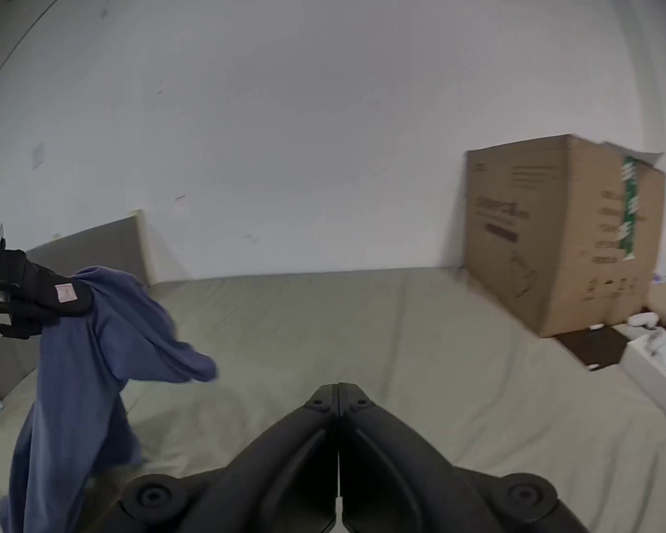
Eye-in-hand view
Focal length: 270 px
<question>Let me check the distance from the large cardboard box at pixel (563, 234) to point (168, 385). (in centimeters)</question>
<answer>94.0</answer>
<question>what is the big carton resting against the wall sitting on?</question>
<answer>the pale green sheet</answer>
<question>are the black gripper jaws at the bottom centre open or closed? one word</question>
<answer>closed</answer>
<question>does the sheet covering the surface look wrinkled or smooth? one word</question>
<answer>wrinkled</answer>
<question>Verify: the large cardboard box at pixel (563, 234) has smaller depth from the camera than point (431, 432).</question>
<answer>No.</answer>
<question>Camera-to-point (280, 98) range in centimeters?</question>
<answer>94.0</answer>
